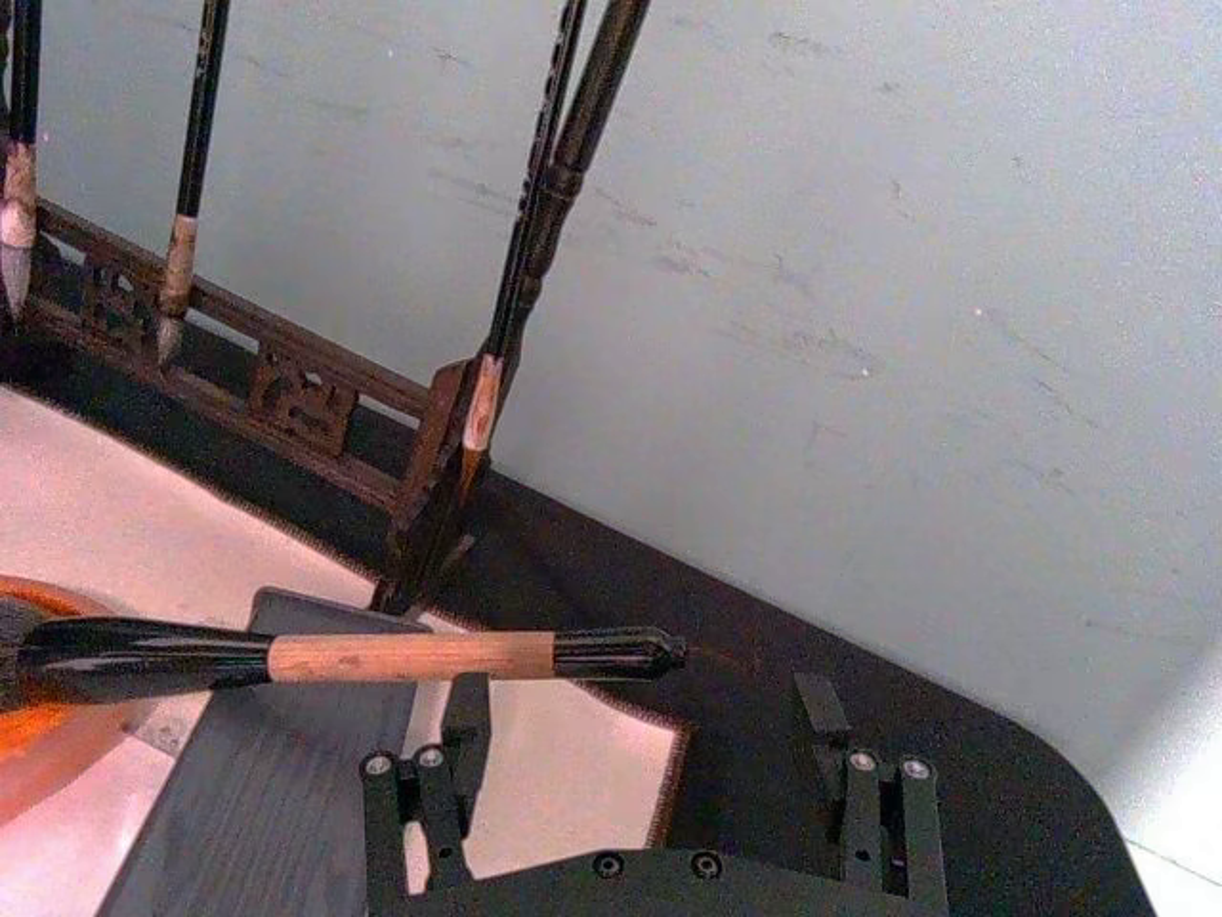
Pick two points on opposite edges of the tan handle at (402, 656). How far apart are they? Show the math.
Real size ≈ 8.1 cm
Opposite edges: (268, 658), (552, 655)
Apparent size = √((552 − 268)² + (658 − 655)²) = 284 px
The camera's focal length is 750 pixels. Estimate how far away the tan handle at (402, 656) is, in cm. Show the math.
Depth = focal length × real size / apparent size = 750 × 8.1 / 284 = 21.4 cm
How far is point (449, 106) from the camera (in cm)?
42.3
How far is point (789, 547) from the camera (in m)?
0.46
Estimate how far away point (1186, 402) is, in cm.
37.4
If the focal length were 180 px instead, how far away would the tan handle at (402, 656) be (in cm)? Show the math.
Depth = focal length × real size / apparent size = 180 × 8.1 / 284 = 5.1 cm
